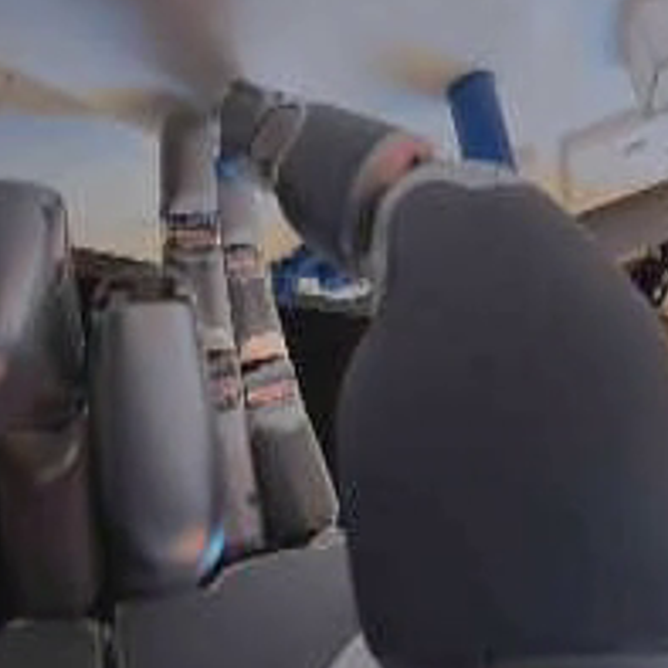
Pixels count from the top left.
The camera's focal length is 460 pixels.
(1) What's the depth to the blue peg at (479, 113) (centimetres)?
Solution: Around 12.8cm.
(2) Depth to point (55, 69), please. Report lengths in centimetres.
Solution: The depth is 9.9cm.
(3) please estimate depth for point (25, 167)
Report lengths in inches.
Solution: I'd estimate 5.7in.
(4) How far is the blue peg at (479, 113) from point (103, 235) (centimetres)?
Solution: 18.5cm or so.
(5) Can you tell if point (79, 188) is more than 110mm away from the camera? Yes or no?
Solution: Yes.
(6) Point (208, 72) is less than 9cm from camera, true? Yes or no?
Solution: No.
